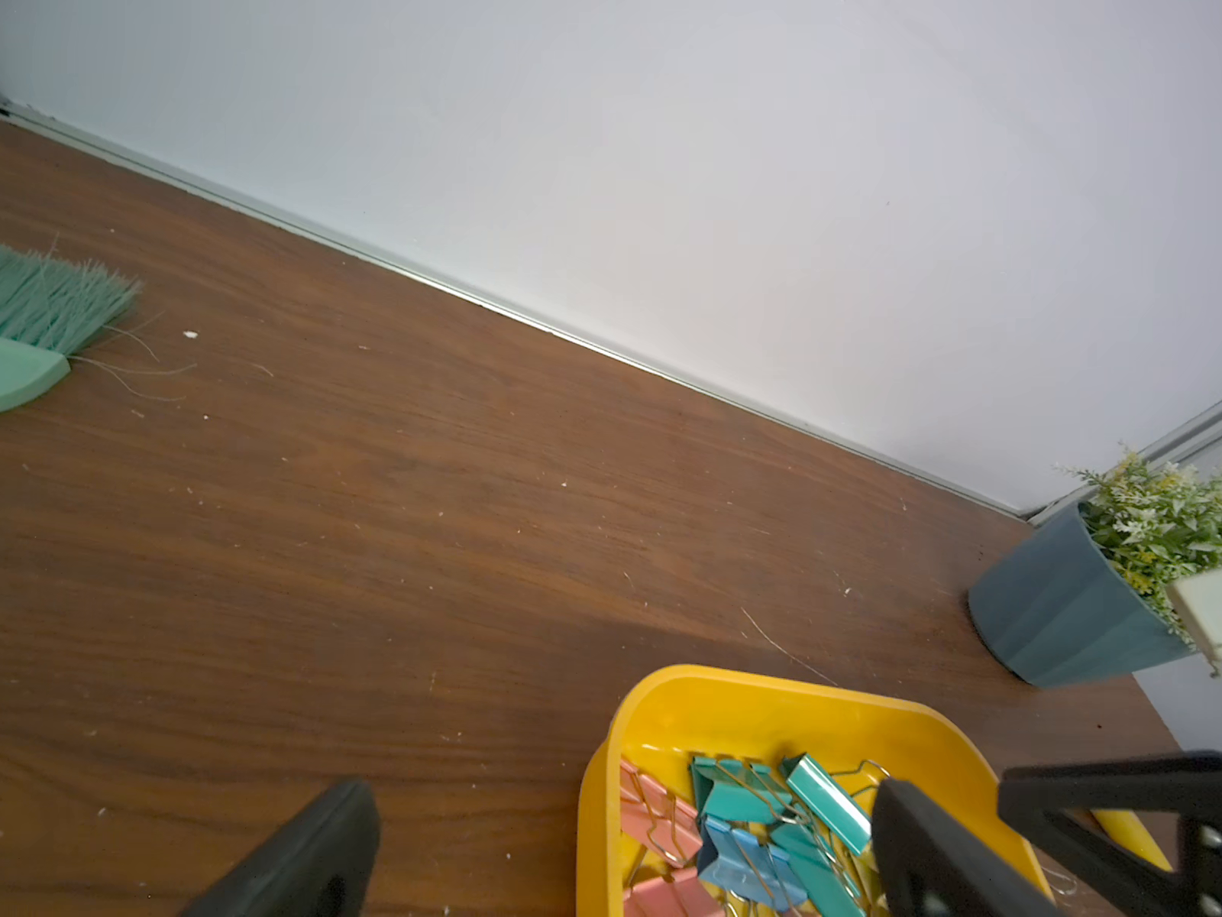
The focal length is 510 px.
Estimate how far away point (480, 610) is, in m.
0.289
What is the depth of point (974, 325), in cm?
51.3
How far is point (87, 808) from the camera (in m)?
0.183
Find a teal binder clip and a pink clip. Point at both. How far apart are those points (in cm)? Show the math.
Teal binder clip: pixel (735, 788), depth ≈ 27.7 cm
Pink clip: pixel (658, 819), depth ≈ 25.3 cm
Gap in the image plane ≈ 4.3 cm
Depth gap = 27.7 - 25.3 = 2.4 cm
Distance = sqrt(gap in the image plane^2 + depth gap^2) = sqrt(4.3^2 + 2.4^2) = 4.9 cm
